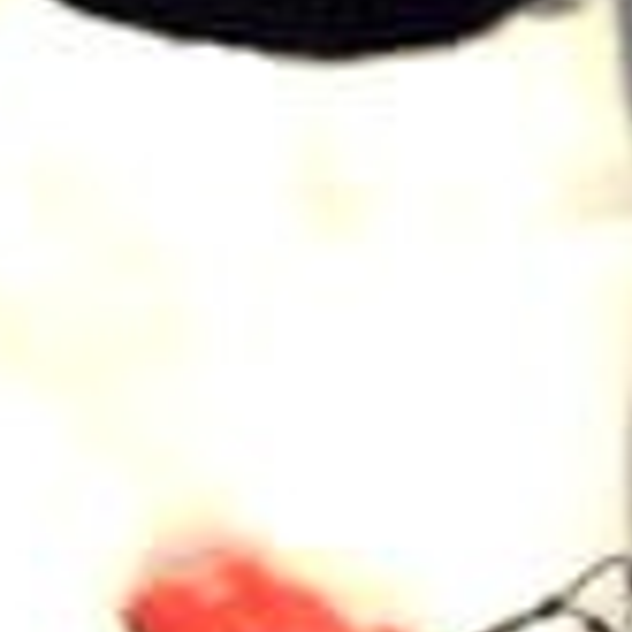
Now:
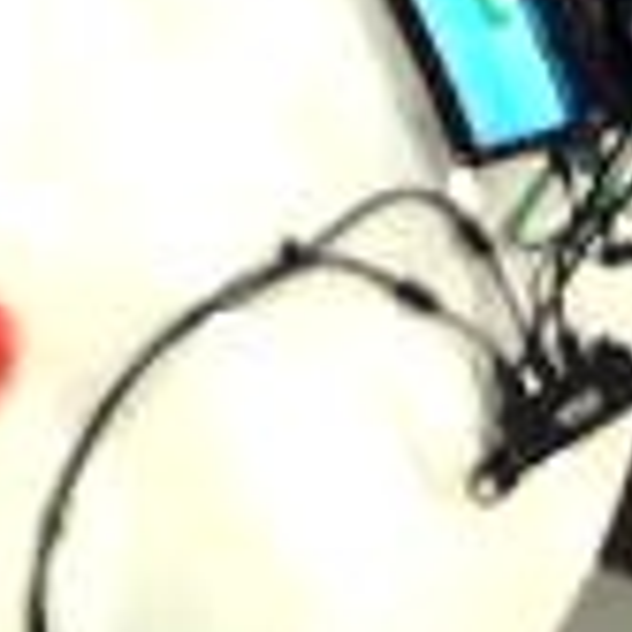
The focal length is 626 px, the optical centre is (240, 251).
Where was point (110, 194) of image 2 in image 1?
[481, 578]
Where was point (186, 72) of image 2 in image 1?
[541, 494]
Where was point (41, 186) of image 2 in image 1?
[449, 576]
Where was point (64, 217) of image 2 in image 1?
[454, 594]
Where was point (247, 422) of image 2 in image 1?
out of view
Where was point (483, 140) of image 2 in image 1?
out of view
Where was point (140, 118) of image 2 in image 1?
[510, 528]
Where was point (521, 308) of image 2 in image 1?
out of view
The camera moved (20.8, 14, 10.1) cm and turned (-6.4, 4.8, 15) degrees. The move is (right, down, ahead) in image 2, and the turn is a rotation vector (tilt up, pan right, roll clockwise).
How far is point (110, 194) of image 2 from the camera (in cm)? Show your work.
In image 1: (481, 578)
Lens distortion: too large to triangulate
Depth by eye ~ 24.8 cm
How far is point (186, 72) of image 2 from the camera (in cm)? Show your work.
In image 1: (541, 494)
Lens distortion: too large to triangulate
Depth by eye ~ 26.5 cm
